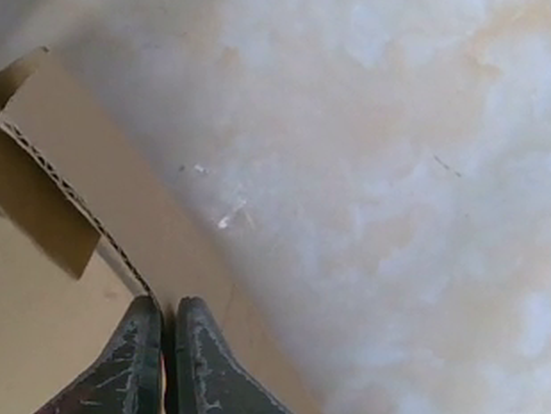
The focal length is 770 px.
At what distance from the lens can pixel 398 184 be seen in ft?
0.908

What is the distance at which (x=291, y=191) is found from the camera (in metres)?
0.269

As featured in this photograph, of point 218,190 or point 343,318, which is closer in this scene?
point 218,190

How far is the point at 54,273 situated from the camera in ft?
0.837

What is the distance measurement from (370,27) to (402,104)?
0.094ft

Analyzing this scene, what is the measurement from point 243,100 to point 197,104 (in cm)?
1.6

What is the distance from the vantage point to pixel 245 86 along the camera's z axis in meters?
0.256

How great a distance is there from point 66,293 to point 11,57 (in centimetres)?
8.1

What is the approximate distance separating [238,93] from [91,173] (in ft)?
0.281

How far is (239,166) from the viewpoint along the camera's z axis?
0.862ft

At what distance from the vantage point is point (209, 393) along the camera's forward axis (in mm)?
96

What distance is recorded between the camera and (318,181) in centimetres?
27.0

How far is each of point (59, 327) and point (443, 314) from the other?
140mm

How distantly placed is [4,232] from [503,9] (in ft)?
0.602

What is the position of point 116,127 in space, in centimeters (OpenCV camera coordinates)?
(-5.0, -2.5, 23.7)

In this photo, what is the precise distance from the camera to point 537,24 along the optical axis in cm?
27.3

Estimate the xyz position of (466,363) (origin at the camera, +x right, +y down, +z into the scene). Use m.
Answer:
(0.071, 0.059, 0.301)

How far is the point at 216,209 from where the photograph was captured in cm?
26.4

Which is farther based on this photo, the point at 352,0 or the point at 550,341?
the point at 550,341

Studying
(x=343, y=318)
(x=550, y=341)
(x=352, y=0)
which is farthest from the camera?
(x=550, y=341)

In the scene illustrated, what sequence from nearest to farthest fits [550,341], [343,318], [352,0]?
[352,0] < [343,318] < [550,341]

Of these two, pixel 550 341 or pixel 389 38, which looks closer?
pixel 389 38

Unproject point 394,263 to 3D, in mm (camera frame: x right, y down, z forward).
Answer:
(42, 20, 284)
